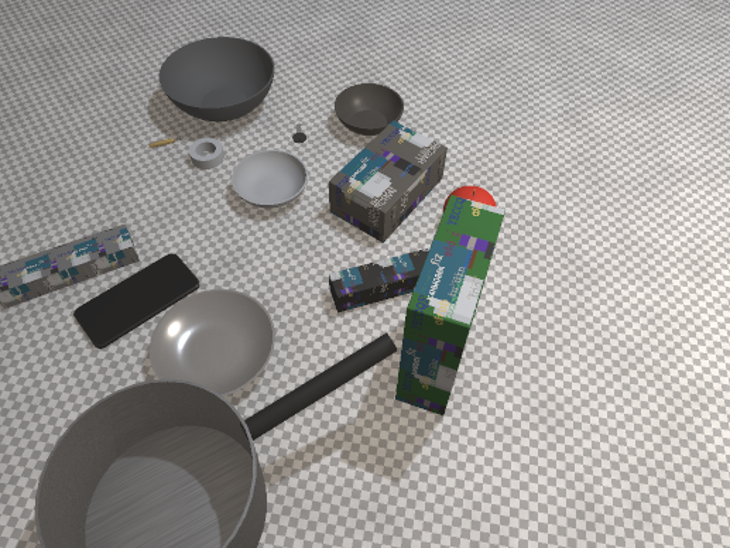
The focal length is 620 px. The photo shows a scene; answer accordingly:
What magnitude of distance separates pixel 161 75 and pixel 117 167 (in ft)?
0.55

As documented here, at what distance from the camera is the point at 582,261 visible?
87.2 centimetres

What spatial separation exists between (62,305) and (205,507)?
344 millimetres

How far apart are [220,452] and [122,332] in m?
0.21

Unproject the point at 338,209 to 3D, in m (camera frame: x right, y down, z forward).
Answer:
(-0.039, -0.094, 0.898)

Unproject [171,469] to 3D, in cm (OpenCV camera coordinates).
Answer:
(-21.6, 21.8, 69.4)

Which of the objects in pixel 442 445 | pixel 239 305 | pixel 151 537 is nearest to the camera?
pixel 151 537

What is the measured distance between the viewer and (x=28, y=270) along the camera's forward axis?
0.81 metres

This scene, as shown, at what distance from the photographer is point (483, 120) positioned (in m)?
1.04

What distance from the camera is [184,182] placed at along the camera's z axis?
0.95 meters

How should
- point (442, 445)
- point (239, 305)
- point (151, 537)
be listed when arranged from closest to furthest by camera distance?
point (151, 537)
point (442, 445)
point (239, 305)

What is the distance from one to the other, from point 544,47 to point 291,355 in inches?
30.95

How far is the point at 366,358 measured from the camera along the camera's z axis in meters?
0.63

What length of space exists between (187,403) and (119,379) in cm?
13.9

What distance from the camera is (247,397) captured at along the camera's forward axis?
74.8 cm

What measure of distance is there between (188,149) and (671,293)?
0.75 meters

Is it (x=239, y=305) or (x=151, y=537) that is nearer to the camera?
(x=151, y=537)

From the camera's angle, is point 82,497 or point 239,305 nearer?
point 82,497

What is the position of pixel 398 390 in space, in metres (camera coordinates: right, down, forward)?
(0.040, 0.136, 0.725)

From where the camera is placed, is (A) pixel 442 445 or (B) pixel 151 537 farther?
(A) pixel 442 445

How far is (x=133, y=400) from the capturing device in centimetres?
64.9

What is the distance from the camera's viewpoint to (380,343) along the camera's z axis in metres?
0.63

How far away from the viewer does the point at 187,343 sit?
785 millimetres
